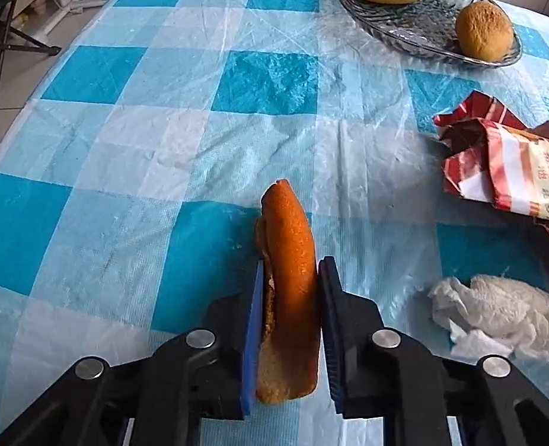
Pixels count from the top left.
Question: Does this frame include the blue-checked tablecloth?
Answer: Yes

Question: How far does the camera sit from the surface at (25, 371)? Roughly is fine.
Answer: Depth: 11 cm.

Question: Estimate how far from the lens the crumpled white tissue is. Roughly is fine.
Answer: That's 11 cm.

Question: Depth comparison between the long orange peel and the surface at (367, 368): which is farther?
Answer: My answer is the long orange peel.

Question: Please tell me the depth of the surface at (306, 99) as seen from the camera. Roughly is fine.
Answer: 18 cm.

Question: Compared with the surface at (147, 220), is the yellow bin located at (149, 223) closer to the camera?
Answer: I can't tell, because I don't see any yellow bin.

